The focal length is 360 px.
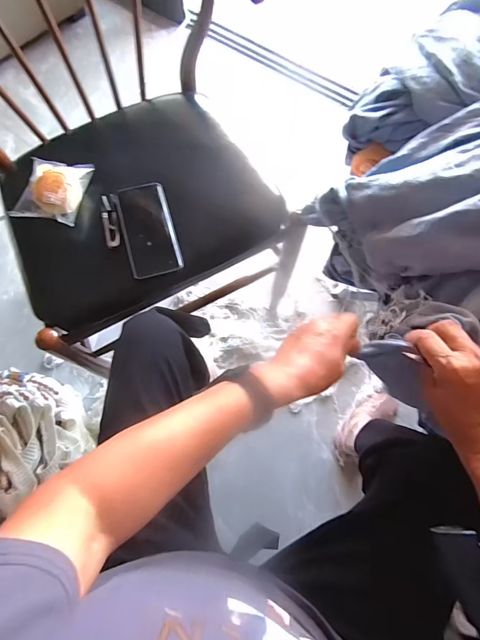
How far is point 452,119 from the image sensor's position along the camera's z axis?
0.405m

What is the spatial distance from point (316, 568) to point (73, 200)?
0.638m

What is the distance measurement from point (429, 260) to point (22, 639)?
44.0 centimetres

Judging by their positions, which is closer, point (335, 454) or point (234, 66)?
point (335, 454)

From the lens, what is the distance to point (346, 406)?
2.912 ft

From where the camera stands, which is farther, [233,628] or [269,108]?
[269,108]

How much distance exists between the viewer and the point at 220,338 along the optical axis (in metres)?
0.923

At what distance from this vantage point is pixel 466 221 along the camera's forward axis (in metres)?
0.368

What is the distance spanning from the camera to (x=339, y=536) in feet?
1.678

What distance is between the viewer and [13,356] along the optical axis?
0.917 metres

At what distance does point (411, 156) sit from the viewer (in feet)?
1.408

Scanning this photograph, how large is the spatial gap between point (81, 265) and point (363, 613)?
61.5 cm

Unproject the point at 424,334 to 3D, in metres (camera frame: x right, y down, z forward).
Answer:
(0.178, 0.014, 0.359)

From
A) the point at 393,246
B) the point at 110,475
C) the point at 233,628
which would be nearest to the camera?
the point at 233,628

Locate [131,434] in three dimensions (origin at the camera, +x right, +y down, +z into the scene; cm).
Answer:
(-8.8, 9.1, 28.6)

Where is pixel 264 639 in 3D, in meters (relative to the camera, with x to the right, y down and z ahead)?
(0.015, 0.200, 0.232)

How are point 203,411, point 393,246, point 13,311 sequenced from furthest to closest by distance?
point 13,311 > point 393,246 > point 203,411

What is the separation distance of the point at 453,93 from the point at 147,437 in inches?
19.39

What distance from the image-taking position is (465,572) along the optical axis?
30.9 centimetres

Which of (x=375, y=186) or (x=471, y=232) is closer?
(x=471, y=232)

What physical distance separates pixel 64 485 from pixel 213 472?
60.3 cm

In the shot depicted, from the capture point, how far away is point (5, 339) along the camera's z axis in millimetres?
931

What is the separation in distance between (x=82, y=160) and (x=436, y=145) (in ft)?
1.927
